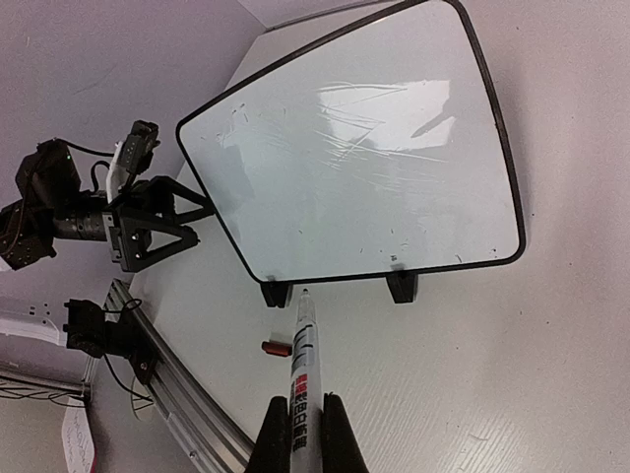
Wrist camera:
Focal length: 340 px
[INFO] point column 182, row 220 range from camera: 15.8 in
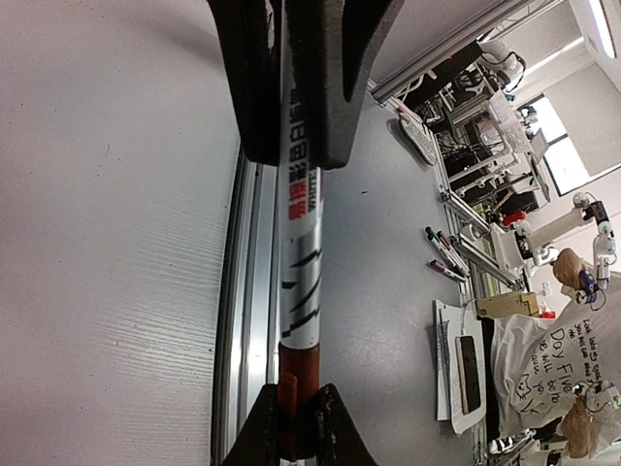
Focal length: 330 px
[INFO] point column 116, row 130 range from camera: 11.8 in
